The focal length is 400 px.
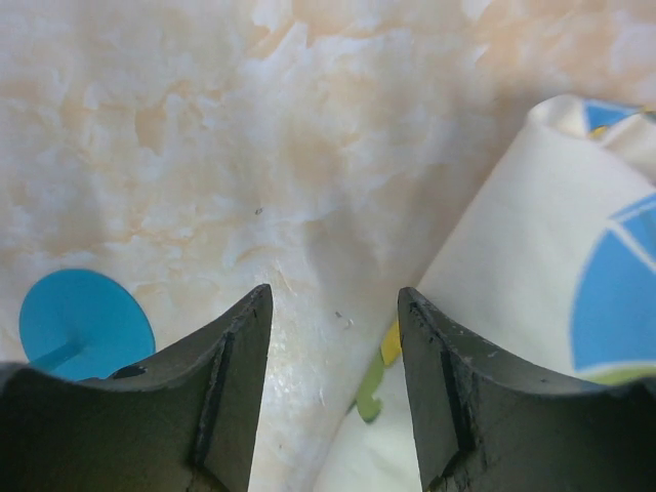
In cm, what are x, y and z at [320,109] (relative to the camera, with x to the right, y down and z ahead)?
(-0.5, -5.6, 16.3)

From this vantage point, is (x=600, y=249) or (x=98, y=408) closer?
(x=98, y=408)

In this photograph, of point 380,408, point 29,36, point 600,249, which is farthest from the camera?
point 29,36

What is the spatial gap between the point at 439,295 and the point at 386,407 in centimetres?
4.6

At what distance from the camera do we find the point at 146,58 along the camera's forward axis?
16.8 centimetres

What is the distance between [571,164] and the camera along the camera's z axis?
0.119 meters

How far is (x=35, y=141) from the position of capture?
0.601ft

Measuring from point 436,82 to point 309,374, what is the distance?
139mm

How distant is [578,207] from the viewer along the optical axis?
116 mm

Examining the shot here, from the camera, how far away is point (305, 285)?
18.0 cm

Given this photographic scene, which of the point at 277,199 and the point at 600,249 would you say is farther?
the point at 277,199

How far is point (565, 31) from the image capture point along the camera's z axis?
5.71 inches

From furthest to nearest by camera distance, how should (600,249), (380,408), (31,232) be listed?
1. (31,232)
2. (380,408)
3. (600,249)

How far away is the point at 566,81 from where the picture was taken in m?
0.148

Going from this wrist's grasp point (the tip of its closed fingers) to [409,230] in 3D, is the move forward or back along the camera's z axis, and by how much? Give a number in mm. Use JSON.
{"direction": "forward", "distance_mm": 19}

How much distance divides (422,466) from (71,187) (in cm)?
18.8

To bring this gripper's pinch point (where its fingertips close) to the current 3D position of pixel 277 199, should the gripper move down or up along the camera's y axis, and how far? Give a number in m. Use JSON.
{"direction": "up", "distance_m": 0.040}

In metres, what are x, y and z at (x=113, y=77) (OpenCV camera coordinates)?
(-0.095, -0.073, 0.172)

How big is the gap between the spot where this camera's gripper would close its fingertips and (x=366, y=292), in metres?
0.031

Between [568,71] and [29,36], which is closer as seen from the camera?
[568,71]

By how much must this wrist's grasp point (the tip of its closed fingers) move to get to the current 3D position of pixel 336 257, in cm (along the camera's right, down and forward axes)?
(0.1, -1.4, 2.6)

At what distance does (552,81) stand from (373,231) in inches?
3.48

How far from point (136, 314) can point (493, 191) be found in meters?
0.170

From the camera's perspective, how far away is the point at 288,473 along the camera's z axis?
0.203 metres

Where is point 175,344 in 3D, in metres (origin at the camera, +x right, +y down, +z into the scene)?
(-0.037, 0.023, 0.093)

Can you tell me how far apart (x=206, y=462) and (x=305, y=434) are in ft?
0.429

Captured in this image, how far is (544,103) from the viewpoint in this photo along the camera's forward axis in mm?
138
